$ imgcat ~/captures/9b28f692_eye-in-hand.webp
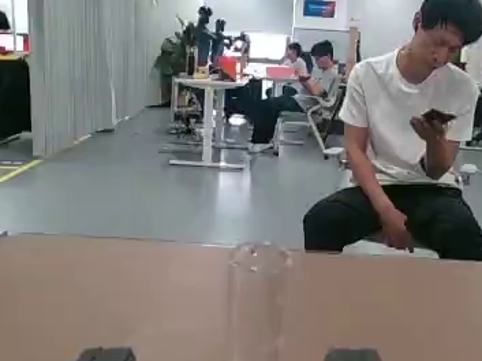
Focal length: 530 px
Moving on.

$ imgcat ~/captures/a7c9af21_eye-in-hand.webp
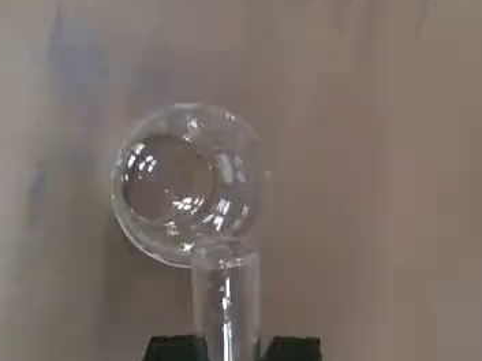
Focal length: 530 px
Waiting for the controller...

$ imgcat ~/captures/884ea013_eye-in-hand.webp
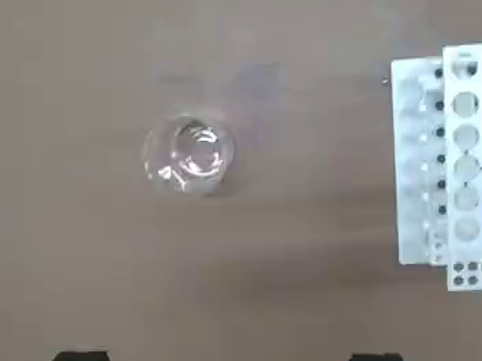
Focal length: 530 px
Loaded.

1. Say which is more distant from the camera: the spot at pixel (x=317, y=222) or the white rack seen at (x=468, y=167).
I'd go with the spot at pixel (x=317, y=222).
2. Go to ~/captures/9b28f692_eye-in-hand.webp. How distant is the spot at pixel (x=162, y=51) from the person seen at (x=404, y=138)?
That's roughly 6.03 m.
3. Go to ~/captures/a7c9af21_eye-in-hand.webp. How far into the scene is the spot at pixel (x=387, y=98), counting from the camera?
About 0.39 m.
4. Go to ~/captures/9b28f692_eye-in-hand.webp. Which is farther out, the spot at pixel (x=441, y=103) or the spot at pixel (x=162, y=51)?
The spot at pixel (x=162, y=51), it's more distant.
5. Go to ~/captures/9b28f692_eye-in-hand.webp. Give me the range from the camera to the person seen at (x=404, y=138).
Approximately 1.63 m.
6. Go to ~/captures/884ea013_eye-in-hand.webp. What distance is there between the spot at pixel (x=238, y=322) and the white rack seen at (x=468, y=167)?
approx 0.30 m
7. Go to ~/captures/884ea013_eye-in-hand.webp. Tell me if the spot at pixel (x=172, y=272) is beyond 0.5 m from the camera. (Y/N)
Y
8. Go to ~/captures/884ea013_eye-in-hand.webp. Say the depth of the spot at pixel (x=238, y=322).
It's roughly 0.60 m from the lens.
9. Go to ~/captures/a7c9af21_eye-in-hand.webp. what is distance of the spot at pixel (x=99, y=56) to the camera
Somewhere near 0.33 m.
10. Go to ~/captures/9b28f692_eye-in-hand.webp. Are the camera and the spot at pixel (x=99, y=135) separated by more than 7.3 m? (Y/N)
N
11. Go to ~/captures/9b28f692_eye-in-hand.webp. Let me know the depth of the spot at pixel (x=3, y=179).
The depth is 3.85 m.
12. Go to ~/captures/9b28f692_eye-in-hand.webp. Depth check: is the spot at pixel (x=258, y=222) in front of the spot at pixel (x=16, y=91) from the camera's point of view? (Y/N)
Y
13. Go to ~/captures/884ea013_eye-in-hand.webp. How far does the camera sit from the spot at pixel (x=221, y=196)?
Approximately 0.58 m.
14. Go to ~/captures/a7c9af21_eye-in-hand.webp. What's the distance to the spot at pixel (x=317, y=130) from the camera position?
Close to 0.37 m.
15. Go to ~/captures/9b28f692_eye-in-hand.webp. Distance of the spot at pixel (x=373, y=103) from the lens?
The depth is 1.66 m.
